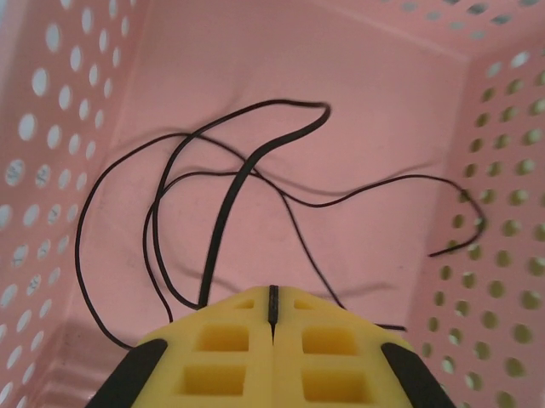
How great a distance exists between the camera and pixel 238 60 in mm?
179

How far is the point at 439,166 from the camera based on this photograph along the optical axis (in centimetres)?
20.4

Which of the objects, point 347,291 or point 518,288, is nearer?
point 518,288

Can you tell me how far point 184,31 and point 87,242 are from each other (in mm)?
121

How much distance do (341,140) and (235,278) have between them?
0.324ft

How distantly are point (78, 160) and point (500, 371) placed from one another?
206 mm

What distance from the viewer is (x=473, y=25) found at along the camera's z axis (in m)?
0.175

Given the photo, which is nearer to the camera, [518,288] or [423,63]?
[518,288]

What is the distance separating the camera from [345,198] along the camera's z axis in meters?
0.191

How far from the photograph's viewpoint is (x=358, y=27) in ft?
0.622

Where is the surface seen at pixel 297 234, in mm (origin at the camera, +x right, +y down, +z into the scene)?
(15, 17, 188)

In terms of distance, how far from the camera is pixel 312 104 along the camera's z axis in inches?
7.40

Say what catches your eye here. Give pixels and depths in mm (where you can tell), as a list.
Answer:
- black cable [226,204]
- pink basket [68,127]: 132 mm

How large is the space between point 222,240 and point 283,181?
0.153 feet

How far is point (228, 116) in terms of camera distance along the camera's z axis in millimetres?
178

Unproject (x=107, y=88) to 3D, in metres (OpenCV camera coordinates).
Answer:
(-0.078, -0.055, 0.157)

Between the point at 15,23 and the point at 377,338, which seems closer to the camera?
the point at 377,338

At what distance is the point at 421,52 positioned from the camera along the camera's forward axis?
0.198 metres
